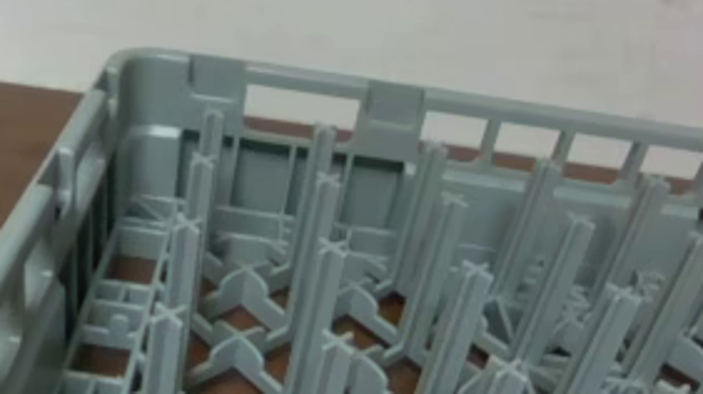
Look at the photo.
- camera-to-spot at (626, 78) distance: 626mm
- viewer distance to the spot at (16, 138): 512mm
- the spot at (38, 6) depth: 563mm
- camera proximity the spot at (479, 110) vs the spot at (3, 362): the spot at (3, 362)
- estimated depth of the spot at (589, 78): 624mm
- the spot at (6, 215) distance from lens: 431mm
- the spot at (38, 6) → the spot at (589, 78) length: 402mm
